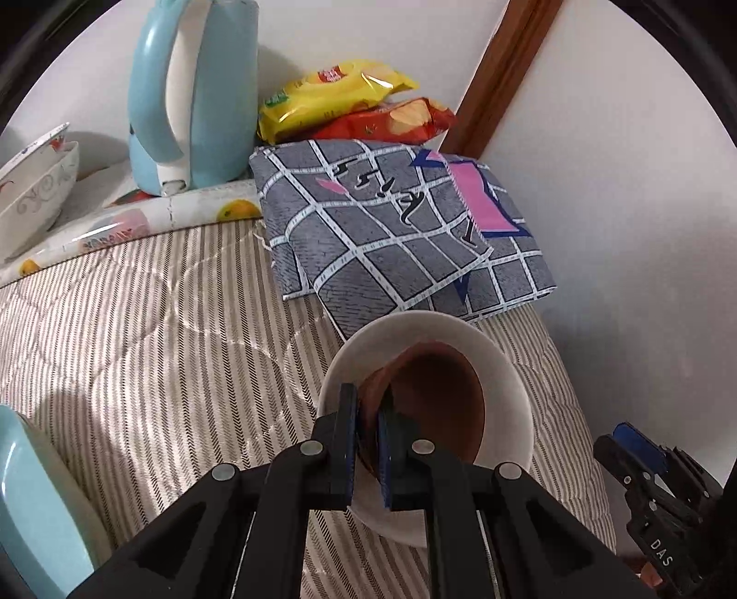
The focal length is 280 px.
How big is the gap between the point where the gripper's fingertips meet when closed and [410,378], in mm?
24

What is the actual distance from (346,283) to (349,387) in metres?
0.064

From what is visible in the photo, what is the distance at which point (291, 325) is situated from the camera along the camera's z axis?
193mm

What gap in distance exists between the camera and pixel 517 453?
13.0cm

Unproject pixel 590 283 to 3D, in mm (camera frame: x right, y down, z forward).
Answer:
(318, -51, 300)

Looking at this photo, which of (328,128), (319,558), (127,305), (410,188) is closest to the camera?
(319,558)

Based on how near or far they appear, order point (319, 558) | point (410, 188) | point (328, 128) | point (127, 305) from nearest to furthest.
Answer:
point (319, 558) < point (127, 305) < point (410, 188) < point (328, 128)

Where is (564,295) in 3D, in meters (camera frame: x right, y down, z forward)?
(0.303, -0.037, 0.348)

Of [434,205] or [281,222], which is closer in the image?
[281,222]

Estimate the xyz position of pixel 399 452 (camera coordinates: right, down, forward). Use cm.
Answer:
(1.1, 4.0, 7.8)

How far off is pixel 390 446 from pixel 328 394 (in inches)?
1.74

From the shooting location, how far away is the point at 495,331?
0.803 feet

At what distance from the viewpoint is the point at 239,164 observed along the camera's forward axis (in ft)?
0.763

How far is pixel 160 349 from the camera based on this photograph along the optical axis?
0.509 ft

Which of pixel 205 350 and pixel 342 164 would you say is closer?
pixel 205 350

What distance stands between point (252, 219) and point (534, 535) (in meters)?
0.275

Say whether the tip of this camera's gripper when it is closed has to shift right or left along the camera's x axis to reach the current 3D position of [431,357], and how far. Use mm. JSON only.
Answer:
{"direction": "right", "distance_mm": 31}

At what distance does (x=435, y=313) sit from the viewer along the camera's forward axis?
153 millimetres

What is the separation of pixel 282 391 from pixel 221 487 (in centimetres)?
11.1

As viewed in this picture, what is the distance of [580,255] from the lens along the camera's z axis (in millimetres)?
307

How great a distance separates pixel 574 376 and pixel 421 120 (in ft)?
1.346

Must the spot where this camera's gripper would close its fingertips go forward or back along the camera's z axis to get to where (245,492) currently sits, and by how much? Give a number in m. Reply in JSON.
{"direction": "back", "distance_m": 0.068}

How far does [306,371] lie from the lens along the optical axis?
0.179 metres

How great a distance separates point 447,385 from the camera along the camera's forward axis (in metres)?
0.132

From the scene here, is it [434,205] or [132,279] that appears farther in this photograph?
[434,205]

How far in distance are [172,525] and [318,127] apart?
34.2cm

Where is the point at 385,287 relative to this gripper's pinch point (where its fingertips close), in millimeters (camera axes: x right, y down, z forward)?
(12, -53, 24)
